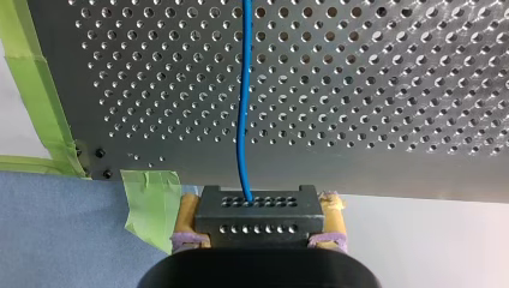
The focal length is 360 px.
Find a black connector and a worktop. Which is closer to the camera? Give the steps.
Black connector: pixel (258, 210), depth ≈ 12.1 cm
Worktop: pixel (373, 90), depth ≈ 33.5 cm
Compare the depths: 12.1 < 33.5
Answer: black connector
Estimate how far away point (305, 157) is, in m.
0.39
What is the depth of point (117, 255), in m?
0.52
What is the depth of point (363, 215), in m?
0.42
